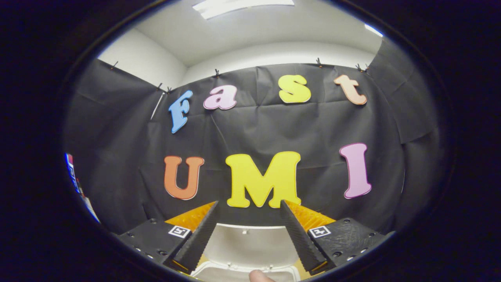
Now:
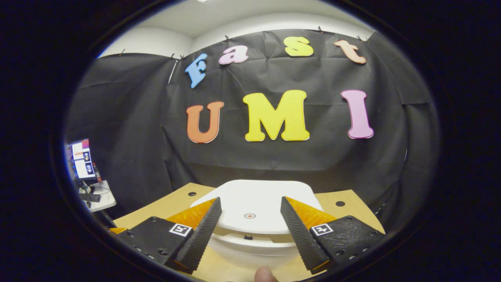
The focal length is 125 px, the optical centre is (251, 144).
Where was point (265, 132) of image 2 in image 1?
[251, 199]
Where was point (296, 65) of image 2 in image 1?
[290, 116]
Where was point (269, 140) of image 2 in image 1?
[254, 207]
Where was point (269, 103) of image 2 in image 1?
[256, 168]
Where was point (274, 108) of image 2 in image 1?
[262, 174]
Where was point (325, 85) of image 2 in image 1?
[322, 141]
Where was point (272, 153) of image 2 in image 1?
[258, 219]
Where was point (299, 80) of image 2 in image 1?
[292, 137]
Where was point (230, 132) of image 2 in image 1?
[210, 193]
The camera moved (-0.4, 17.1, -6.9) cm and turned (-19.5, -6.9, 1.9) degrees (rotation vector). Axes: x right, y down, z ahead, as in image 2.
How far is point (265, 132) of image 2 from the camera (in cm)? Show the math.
Match in image 1: (251, 199)
Lens distortion: too large to triangulate
Depth ~ 66.2 cm
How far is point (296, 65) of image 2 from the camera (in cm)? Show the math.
Match in image 1: (290, 116)
Lens distortion: too large to triangulate
Depth ~ 56.3 cm
